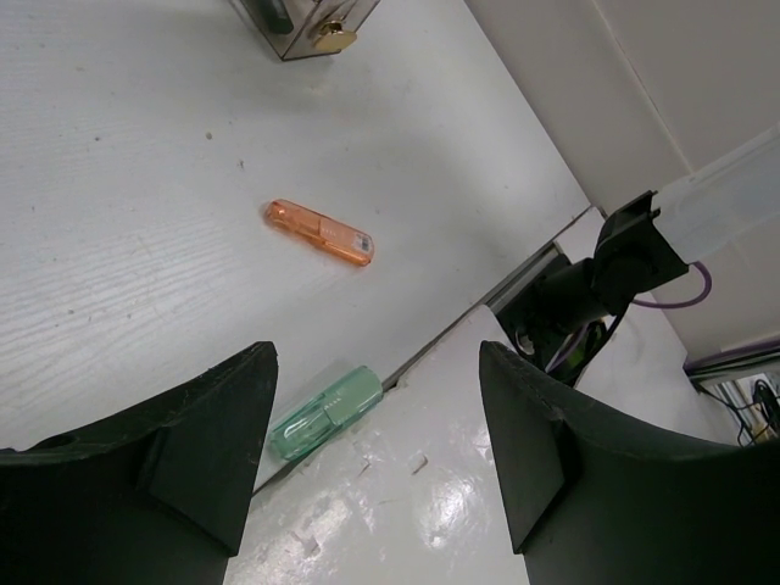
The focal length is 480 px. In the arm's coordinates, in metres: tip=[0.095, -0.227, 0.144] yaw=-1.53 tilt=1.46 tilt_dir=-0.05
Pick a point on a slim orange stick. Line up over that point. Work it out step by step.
Slim orange stick: at (318, 233)
Where the gripper would land: (213, 442)
Offset right in the picture ~ 0.043 m
Offset up in the picture ~ 0.151 m
Picture right, in the arm's axes = (cos(yaw), sin(yaw)) = (cos(-1.53), sin(-1.53)) = (0.041, -0.999)
Picture up, in the arm's axes = (-sin(yaw), cos(yaw)) = (0.999, 0.041)
Move = offset right * picture right + offset up * picture up = 0.043 * (0.041, -0.999) + 0.151 * (0.999, 0.041) = (0.153, -0.037) m
New position = tip + move = (0.095, -0.227) + (0.153, -0.037) = (0.248, -0.264) m
Distance to move = sqrt(0.153**2 + (-0.037)**2) = 0.157 m
Already lined up (within 0.02 m)? 0.157 >= 0.02, so no
